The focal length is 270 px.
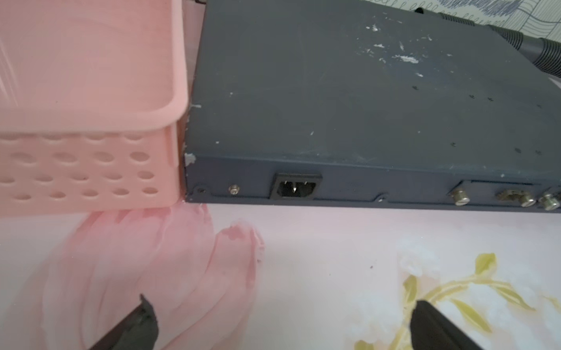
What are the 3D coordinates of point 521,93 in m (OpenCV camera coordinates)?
(0.275, -0.087, 0.295)

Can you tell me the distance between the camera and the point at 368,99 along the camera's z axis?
21.9 centimetres

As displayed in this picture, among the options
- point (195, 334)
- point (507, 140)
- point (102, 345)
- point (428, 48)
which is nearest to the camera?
point (102, 345)

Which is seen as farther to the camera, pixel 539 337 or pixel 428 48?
pixel 428 48

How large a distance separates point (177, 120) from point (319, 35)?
0.21m

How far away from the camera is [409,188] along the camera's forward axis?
196 mm

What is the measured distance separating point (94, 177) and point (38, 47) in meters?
0.18

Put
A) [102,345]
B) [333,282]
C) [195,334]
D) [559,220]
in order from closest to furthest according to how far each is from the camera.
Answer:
[102,345], [195,334], [333,282], [559,220]

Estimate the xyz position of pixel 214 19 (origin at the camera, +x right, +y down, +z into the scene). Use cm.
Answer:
(-6.0, -13.4, 24.0)

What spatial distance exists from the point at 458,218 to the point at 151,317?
0.24m

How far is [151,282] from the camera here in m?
0.15

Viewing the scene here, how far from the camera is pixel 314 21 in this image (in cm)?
28.5

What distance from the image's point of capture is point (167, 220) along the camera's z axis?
0.17 m

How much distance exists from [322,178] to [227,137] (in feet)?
0.21

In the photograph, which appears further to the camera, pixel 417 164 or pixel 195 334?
pixel 417 164

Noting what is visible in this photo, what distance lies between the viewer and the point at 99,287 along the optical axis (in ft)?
0.47

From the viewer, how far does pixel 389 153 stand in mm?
184

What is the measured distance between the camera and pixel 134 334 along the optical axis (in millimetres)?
85

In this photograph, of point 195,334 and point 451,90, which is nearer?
point 195,334

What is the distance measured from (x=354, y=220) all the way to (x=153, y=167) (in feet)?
0.47

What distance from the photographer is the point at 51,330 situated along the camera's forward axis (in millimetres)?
129

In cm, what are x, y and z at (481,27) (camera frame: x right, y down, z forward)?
(32.1, -22.1, 41.2)
